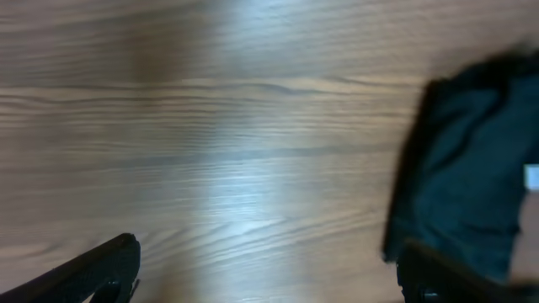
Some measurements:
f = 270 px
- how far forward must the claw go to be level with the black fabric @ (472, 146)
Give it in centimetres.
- 18.9 cm
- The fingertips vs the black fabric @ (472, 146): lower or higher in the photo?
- lower
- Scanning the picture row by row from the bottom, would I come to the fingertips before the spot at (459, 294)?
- no
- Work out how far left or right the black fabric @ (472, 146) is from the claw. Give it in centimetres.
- 21.3 cm right
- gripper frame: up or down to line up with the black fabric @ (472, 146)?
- down
